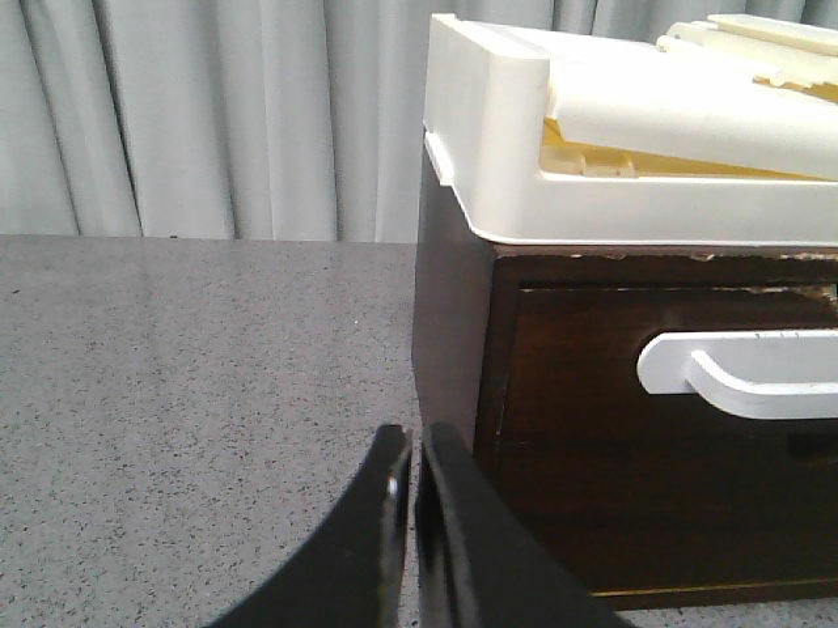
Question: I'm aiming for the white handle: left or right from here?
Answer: right

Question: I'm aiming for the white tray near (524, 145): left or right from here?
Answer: right

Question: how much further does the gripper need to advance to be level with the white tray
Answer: around 14.9 cm

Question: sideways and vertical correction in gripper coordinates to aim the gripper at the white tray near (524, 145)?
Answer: right: 4.2 cm, then up: 3.7 cm

